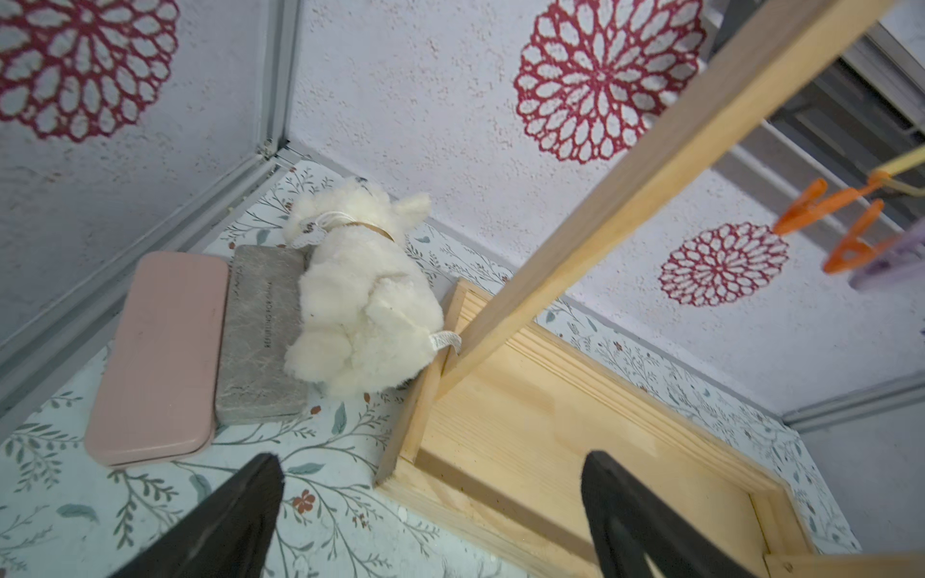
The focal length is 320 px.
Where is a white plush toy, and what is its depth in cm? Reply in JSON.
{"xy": [364, 346], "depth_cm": 26.9}
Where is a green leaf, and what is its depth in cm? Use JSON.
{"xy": [72, 510], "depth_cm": 20.3}
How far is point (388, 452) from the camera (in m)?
0.287
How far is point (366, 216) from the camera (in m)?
0.341
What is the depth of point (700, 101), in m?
0.148
